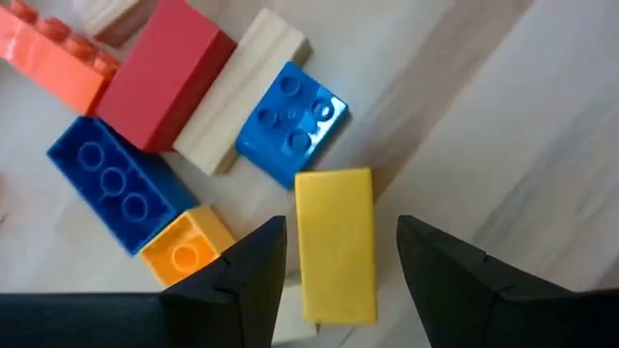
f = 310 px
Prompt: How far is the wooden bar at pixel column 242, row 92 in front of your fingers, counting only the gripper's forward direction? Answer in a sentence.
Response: Moving straight along its axis, the tool tip reaches the level of the wooden bar at pixel column 242, row 92 after 4.7 centimetres.

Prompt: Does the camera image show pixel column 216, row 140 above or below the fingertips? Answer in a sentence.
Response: In the camera image, pixel column 216, row 140 is above the fingertips.

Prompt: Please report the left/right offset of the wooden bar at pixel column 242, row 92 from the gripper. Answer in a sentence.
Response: The left/right gap between the gripper fingers and the wooden bar at pixel column 242, row 92 measures 4.1 centimetres left.

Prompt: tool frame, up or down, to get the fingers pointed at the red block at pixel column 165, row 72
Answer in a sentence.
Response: For pointing at the red block at pixel column 165, row 72, the required vertical shift in the end effector's frame is up.

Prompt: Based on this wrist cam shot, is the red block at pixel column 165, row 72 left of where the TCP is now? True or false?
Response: True.

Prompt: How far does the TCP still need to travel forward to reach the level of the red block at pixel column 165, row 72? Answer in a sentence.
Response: Depth-wise, along the approach, the red block at pixel column 165, row 72 lies in front of the fingers by 3.9 centimetres.

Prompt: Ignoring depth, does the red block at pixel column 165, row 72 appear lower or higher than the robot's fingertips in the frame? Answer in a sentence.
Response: The red block at pixel column 165, row 72 is higher in the frame.

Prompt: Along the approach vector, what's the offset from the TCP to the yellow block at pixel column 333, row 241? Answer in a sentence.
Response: The axial distance from the jaws to the yellow block at pixel column 333, row 241 is 1.0 centimetres.

